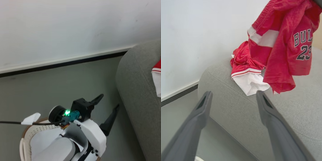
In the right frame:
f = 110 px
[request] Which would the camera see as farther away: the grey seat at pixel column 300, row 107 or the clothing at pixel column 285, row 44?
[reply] The grey seat
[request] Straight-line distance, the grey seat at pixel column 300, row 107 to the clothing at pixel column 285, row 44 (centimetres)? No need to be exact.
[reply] 24cm
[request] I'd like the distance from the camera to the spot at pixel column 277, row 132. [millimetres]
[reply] 65mm
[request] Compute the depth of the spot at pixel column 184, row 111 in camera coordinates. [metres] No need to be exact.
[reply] 0.64m
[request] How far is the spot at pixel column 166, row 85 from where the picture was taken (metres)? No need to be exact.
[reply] 0.60m
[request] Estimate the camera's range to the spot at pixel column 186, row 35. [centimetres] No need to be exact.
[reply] 57cm
